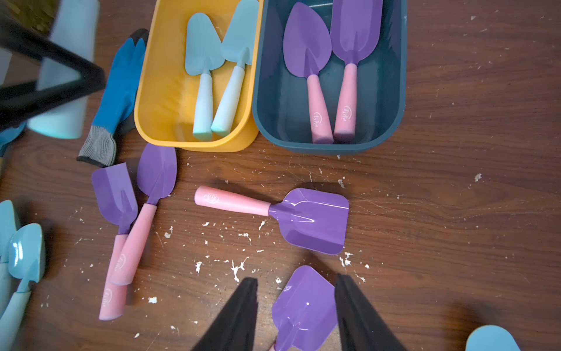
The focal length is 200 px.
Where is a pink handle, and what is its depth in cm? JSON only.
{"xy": [213, 198], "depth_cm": 26.9}
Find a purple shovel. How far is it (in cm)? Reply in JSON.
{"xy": [357, 15], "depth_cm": 27.6}
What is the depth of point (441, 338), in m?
0.218
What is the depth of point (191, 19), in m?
0.320
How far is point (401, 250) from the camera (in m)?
0.241
